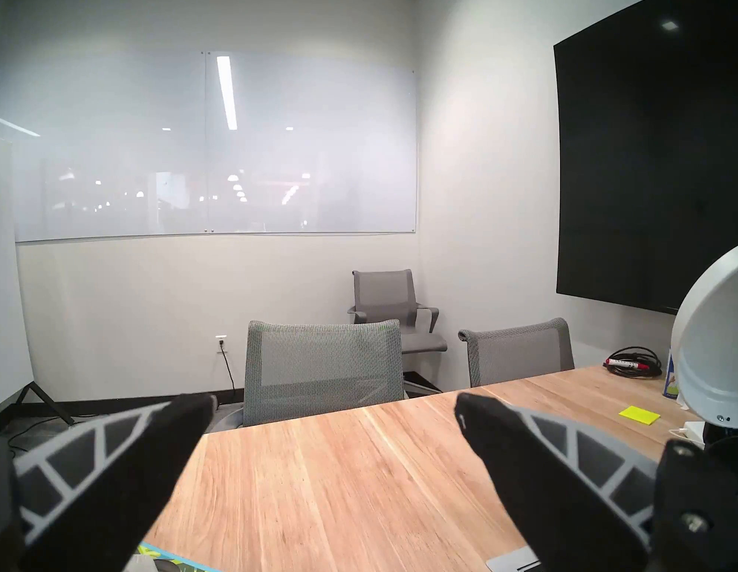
How far away does the surface at x=523, y=13 sit from the point where this was shot? (Unit: meters) Digits only.
1.52
How far away does the surface at x=284, y=385 sit from the point where this was shot? (Unit: meters) Digits only.
1.00
How far away does the surface at x=353, y=119 sit from the point where this was shot? (Unit: meters) Digits only.
2.48
How far away does the surface at x=135, y=57 sit from the point where this was shot? (Unit: meters) Digits only.
1.98
